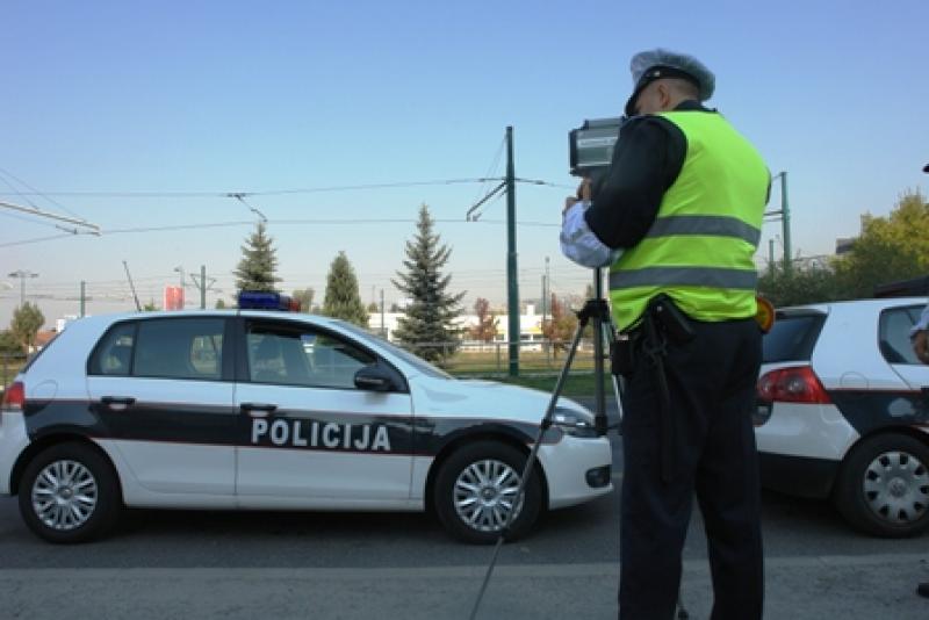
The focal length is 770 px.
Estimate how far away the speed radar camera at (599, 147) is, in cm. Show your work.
Edge pixels: (593, 119), (593, 177)
True size ≈ 21.3 cm
Apparent size = 177 - 119 = 58 px
Distance = focal length × true size / apparent size = 770 × 21.3 / 58 = 282.8 cm
